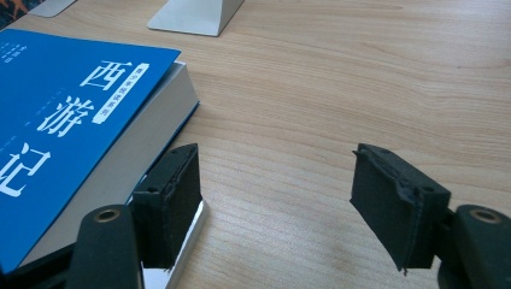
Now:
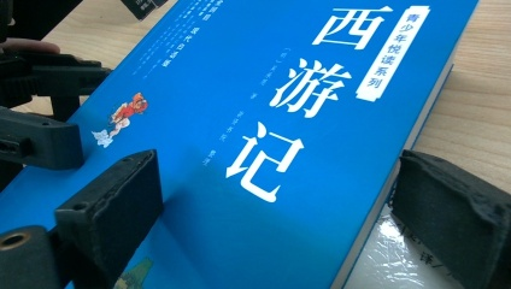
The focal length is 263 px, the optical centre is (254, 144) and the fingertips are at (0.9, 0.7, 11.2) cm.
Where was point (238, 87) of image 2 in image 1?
[17, 117]
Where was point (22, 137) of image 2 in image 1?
out of view
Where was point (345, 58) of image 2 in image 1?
[94, 96]
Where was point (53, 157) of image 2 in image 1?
out of view
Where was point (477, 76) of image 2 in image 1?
[213, 108]
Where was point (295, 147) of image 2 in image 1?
[45, 157]
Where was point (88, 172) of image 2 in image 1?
out of view
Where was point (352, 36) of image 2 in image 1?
[104, 81]
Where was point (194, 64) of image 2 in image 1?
out of view
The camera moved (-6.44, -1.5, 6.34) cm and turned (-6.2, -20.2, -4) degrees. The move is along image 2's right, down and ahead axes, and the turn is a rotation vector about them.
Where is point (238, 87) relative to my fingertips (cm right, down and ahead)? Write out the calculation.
Match in image 1: (17, 117)
Lens distortion: small
With the camera's turn undone = (17, 117) rotated by (6.2, 20.2, 4) degrees = (149, 85)
Shift in x = 149 - 238 = -89 px
Pixels from centre = 149 - 254 = -105 px
Depth = (focal length * move right - pixels from centre * move ahead) / shift = (263 * (-6.44) - (-105) * 6.34) / (-89) = (-1693.72 - (-665.7)) / (-89) = -1028.02 / (-89) = 11.6 cm
Right of the camera = (x - centre x) * depth / focal length = (238 - 254) * 11.6 / 263 = -0.7 cm
Down from the camera = (y - centre y) * depth / focal length = (87 - 144) * 11.6 / 263 = -2.5 cm
From the fingertips = (right, down, depth) - fingertips = (-0.7, -2.5, 11.6) - (0.9, 0.7, 11.2) = (-1.6, -3.2, 0.4) cm
If I closed now, would that point be between the fingertips? no
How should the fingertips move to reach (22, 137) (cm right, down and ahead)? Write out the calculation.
Match in image 1: out of view, so can't triangulate
Depth by eye: about 11.4 cm
Right of the camera = (x - centre x) * depth / focal length = (22 - 254) * 11.4 / 263 = -10.1 cm
Down from the camera = (y - centre y) * depth / focal length = (137 - 144) * 11.4 / 263 = -0.3 cm
From the fingertips = (right, down, depth) - fingertips = (-10.1, -0.3, 11.4) - (0.9, 0.7, 11.2) = (-11.0, -1.0, 0.2) cm
If I closed now, would that point be between the fingertips? no
